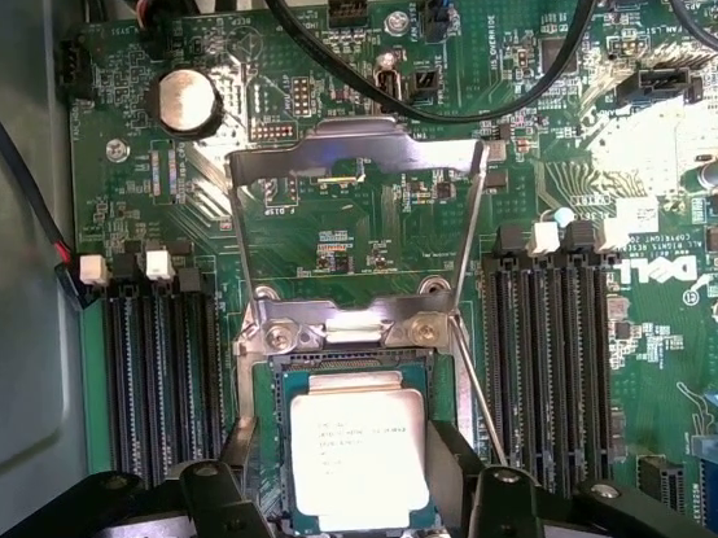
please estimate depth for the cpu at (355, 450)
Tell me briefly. Estimated at 0.156m.
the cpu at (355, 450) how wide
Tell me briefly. Looks like 0.042m.
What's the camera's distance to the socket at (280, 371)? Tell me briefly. 0.167m or so.
